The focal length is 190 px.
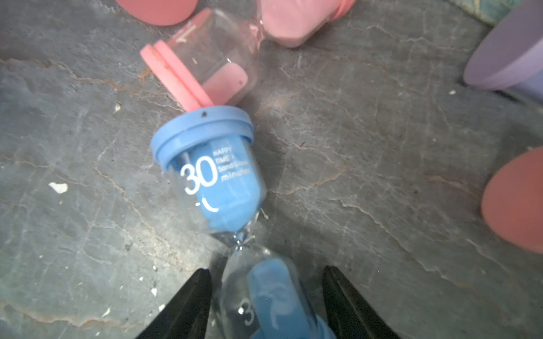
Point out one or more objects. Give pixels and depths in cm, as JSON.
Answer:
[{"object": "blue hourglass", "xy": [211, 170], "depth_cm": 7.0}]

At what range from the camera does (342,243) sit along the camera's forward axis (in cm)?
9.9

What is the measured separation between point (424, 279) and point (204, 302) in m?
0.106

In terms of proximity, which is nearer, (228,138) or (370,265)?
(228,138)

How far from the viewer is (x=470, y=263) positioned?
0.311 feet

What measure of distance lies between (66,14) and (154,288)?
17.1 centimetres

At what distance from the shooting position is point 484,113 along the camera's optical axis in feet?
0.339

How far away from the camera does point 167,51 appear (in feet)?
0.242

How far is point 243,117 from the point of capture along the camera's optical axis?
7.7 centimetres

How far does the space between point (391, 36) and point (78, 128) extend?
0.193 metres

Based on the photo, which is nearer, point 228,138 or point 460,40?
point 228,138

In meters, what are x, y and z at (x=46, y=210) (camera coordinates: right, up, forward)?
(-0.126, -0.022, 0.108)

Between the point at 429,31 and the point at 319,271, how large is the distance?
14.2cm

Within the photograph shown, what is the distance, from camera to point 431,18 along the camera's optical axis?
0.111 metres

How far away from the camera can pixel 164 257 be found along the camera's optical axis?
102mm

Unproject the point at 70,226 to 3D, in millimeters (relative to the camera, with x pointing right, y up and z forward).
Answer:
(-110, -30, 107)

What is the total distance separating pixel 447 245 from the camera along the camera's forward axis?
96 millimetres
